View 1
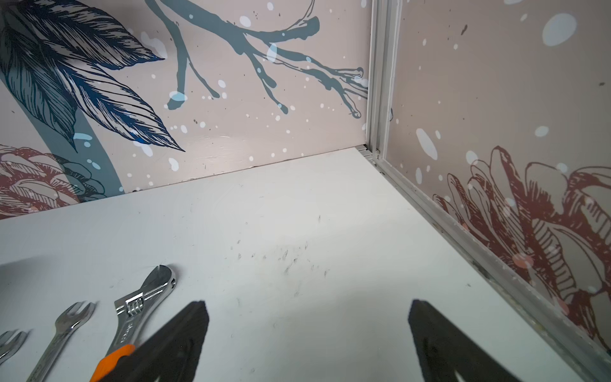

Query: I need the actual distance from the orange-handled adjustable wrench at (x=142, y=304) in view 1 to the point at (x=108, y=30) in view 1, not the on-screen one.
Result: 419 mm
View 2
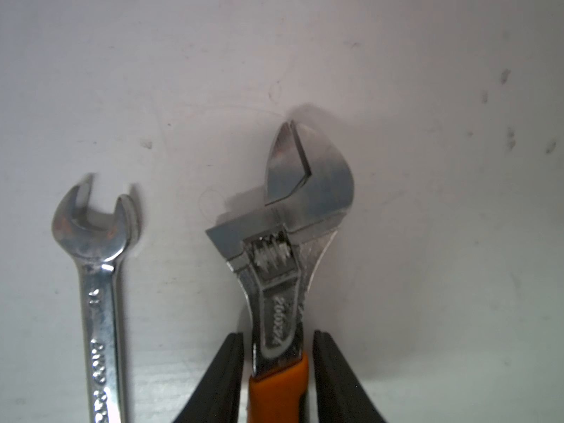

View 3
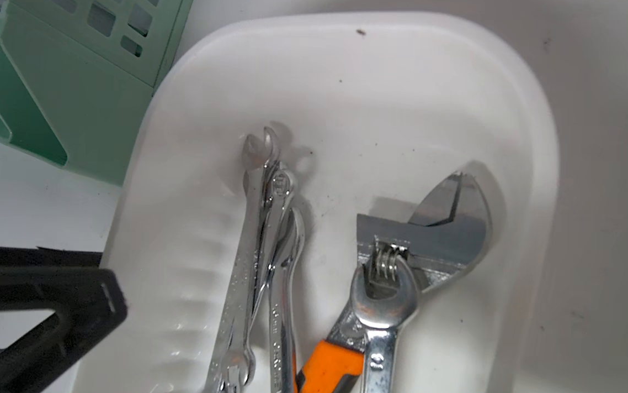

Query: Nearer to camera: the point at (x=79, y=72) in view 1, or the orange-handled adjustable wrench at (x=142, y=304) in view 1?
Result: the orange-handled adjustable wrench at (x=142, y=304) in view 1
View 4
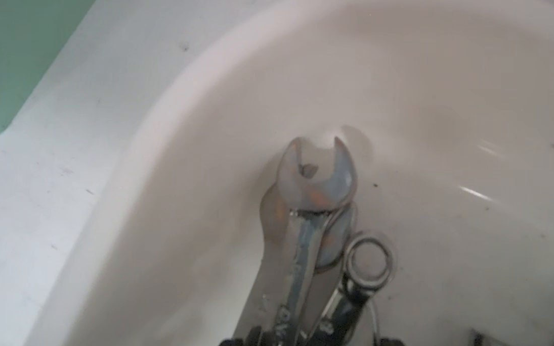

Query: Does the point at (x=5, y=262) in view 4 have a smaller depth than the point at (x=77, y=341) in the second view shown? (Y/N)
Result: N
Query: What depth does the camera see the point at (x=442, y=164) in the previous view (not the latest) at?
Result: 157 mm
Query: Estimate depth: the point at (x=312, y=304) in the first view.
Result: 215 mm
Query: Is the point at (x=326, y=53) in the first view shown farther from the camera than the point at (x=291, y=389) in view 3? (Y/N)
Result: Y
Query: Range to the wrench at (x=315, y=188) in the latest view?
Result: 93 mm
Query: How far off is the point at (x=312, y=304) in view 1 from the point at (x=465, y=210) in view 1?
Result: 257 mm
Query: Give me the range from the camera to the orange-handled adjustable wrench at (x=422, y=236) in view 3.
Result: 144 mm
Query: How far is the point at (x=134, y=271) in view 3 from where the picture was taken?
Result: 180 mm
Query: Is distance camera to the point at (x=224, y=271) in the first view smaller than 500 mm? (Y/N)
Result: Y
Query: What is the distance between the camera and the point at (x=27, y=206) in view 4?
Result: 120 mm
